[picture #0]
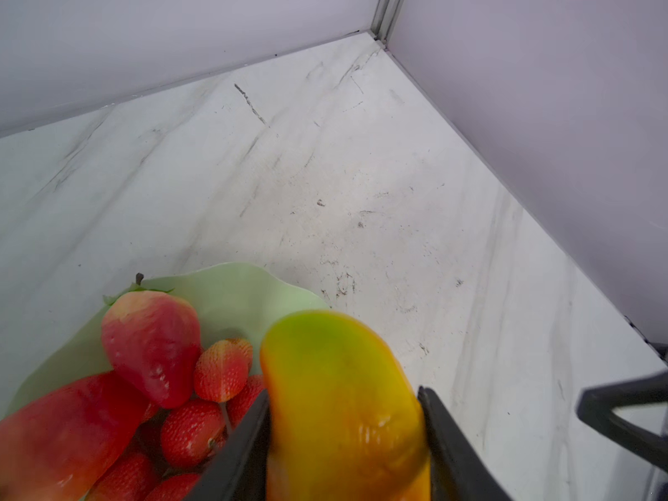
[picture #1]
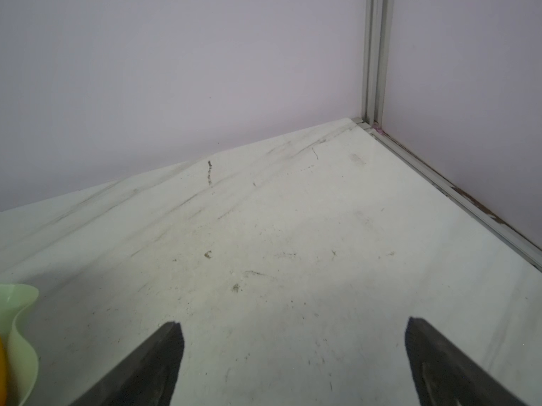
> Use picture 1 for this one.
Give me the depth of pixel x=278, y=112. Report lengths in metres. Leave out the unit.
0.457
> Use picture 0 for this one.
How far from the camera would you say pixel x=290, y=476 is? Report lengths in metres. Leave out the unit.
0.068
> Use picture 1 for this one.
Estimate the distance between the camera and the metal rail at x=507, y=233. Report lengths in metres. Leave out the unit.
0.234
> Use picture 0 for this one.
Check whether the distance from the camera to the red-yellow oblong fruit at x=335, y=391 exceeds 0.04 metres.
Yep.
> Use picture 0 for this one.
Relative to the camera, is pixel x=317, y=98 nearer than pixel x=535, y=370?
Nope.
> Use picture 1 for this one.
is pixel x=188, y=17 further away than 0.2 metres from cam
Yep.
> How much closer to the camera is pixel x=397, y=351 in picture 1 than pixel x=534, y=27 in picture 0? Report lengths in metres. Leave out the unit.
0.208
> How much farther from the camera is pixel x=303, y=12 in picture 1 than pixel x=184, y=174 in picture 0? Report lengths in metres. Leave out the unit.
0.049
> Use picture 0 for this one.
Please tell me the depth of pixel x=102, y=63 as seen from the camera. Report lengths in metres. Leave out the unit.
0.330
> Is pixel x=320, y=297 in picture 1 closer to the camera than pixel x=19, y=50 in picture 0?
Yep.
